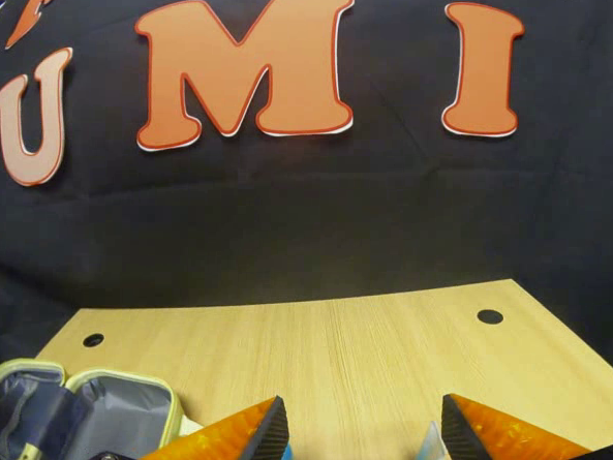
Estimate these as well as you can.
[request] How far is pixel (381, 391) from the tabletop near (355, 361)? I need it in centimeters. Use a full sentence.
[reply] The direct distance between pixel (381, 391) and the tabletop near (355, 361) works out to 8.1 cm.
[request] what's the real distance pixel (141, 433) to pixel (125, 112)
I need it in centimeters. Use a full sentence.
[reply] Measured point to point, pixel (141, 433) and pixel (125, 112) are 56.7 cm apart.
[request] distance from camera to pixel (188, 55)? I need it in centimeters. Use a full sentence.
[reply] The estimated depth of pixel (188, 55) from the camera is 44.3 cm.
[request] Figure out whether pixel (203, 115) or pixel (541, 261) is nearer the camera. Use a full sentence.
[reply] Of the two, pixel (541, 261) and pixel (203, 115), the one nearest the camera is pixel (203, 115).
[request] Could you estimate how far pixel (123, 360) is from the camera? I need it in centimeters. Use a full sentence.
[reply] From the viewpoint of this photo, pixel (123, 360) is 52.4 cm away.
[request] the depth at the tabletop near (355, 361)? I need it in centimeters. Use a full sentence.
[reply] The picture puts the tabletop near (355, 361) at a depth of 48.3 cm.
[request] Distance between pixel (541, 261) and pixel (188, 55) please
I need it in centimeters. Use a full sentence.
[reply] In the real scene, pixel (541, 261) and pixel (188, 55) are separated by 84.2 cm, point to point.
